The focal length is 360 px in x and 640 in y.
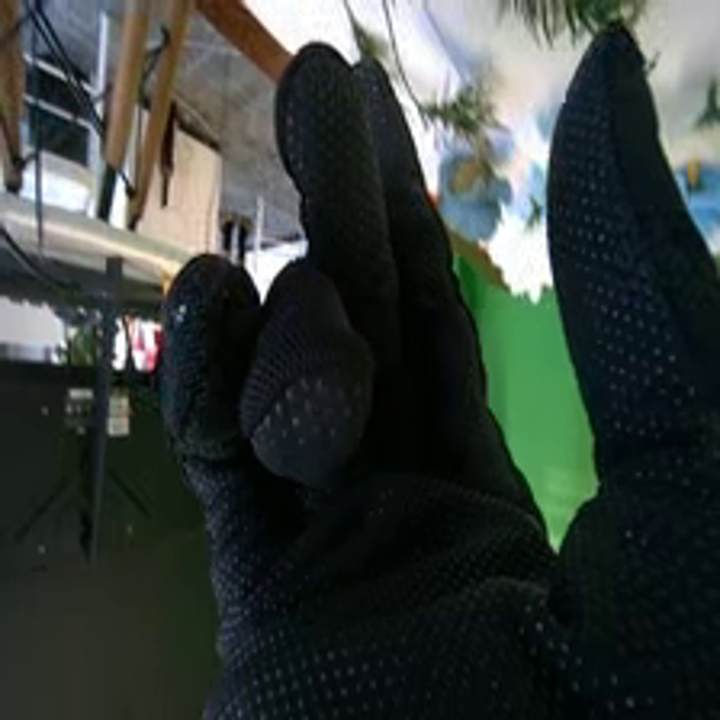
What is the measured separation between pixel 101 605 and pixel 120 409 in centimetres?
16.5

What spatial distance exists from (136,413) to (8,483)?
0.508 ft

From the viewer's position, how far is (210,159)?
2.099 metres

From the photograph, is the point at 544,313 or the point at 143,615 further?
the point at 544,313

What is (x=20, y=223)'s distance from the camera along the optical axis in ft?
1.341

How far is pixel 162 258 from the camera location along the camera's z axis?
517 millimetres

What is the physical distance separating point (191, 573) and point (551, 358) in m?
0.766

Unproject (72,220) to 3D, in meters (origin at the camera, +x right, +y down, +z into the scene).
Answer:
(-0.353, -0.093, 0.436)

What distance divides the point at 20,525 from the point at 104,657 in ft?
0.504

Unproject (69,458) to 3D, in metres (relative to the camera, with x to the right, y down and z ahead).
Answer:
(-0.426, 0.082, 0.520)

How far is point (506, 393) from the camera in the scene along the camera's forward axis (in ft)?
2.830

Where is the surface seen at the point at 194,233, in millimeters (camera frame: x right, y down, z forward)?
(-920, -379, 1968)

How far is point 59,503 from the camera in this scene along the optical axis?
1.674 feet

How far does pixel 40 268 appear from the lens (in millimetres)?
470

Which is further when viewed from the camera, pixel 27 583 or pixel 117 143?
pixel 117 143

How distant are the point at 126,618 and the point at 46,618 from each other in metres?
0.097

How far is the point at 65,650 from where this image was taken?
1.654 feet

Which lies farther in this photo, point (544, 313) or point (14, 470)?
point (544, 313)

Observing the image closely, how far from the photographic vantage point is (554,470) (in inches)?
30.85

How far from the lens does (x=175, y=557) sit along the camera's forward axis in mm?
611

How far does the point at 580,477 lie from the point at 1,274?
38.68 inches
